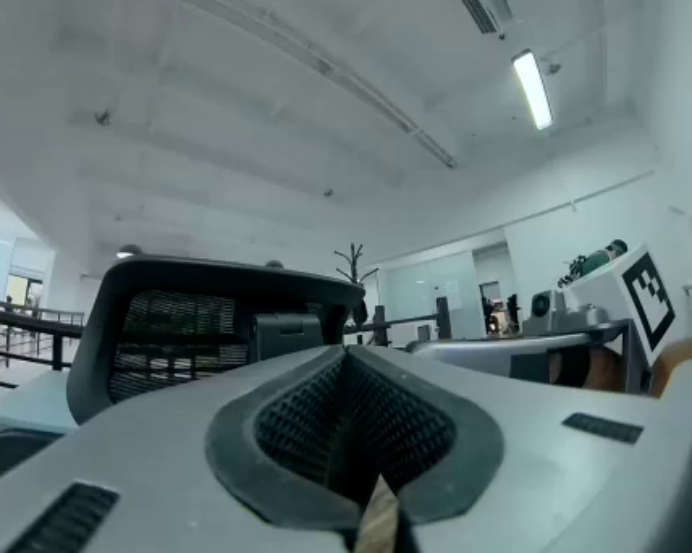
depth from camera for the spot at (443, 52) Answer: About 2.16 meters.
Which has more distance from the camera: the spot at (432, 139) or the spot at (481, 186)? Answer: The spot at (481, 186).
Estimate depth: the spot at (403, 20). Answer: About 1.75 meters.
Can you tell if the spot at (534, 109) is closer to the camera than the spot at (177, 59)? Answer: No.
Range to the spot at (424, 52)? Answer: About 2.18 meters.
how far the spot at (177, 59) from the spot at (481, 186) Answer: About 5.65 meters.
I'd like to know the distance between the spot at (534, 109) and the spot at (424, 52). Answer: About 1.68 meters.
